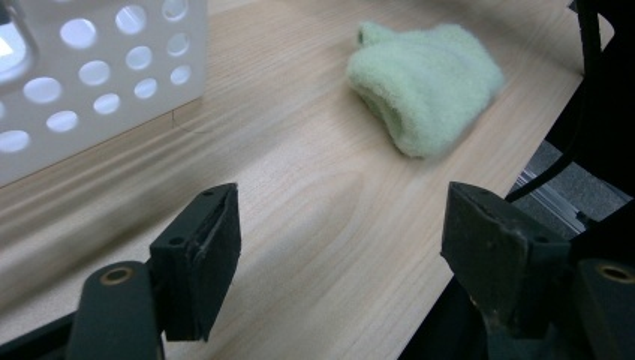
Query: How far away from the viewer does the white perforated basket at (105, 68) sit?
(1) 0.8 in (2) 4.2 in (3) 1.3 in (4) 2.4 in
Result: (2)
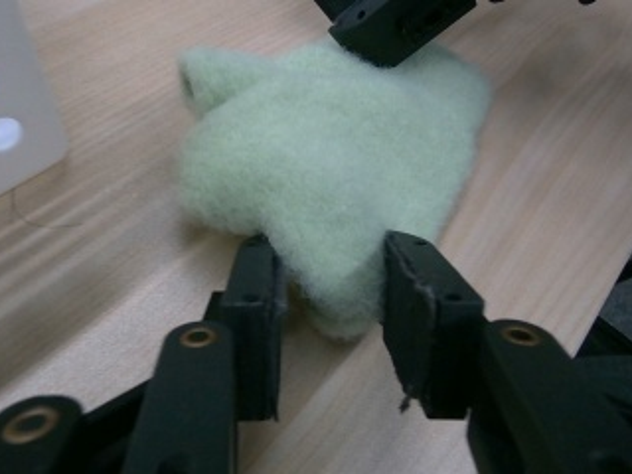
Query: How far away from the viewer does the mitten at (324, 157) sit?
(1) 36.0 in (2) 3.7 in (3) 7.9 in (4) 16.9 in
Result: (2)
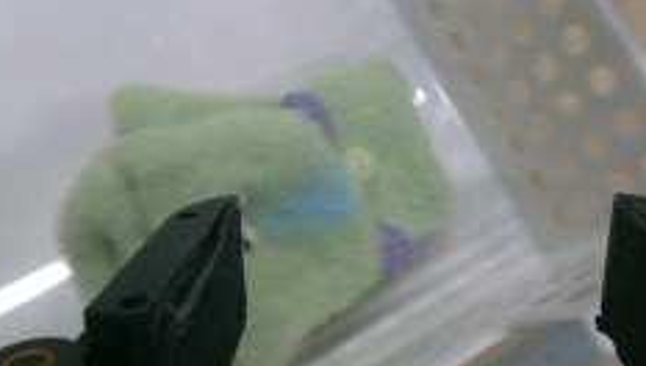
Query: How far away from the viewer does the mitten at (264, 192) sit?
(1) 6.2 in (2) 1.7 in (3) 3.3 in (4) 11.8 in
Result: (1)
